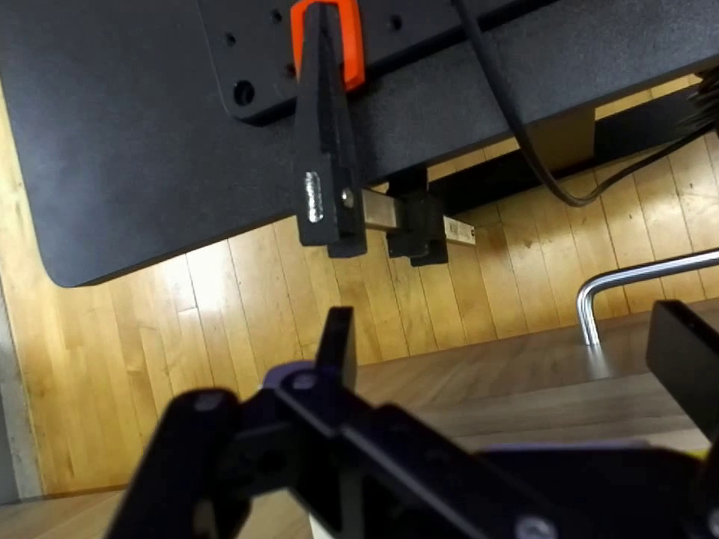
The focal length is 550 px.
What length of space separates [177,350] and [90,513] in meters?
0.39

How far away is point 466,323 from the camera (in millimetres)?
1121

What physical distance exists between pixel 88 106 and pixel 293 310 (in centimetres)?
100.5

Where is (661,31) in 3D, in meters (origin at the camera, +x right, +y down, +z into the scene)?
(0.115, -0.090, 0.201)

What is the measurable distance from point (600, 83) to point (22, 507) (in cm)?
172.2

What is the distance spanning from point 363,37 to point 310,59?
32 mm

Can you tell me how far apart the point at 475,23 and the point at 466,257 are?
0.92 m

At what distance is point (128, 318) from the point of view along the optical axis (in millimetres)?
1467

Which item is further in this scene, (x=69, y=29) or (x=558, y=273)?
(x=558, y=273)

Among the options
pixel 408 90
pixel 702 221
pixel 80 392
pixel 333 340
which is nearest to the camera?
pixel 333 340

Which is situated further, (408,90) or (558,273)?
(558,273)

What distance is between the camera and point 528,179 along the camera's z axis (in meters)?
0.92

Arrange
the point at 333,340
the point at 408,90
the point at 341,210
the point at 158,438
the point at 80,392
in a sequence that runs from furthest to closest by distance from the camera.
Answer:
the point at 80,392 → the point at 408,90 → the point at 341,210 → the point at 333,340 → the point at 158,438

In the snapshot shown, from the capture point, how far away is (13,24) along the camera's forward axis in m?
0.32

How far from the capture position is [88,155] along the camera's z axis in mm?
300

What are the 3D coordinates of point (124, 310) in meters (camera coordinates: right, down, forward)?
(-0.604, 0.106, 1.470)

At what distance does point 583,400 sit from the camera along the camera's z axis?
0.625ft

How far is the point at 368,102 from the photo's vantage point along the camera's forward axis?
24.6cm

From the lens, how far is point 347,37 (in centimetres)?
22.6

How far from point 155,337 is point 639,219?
1158 millimetres

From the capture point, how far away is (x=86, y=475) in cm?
152.6

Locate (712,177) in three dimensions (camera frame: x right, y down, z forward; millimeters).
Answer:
(609, -158, 908)

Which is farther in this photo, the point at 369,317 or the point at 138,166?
the point at 369,317
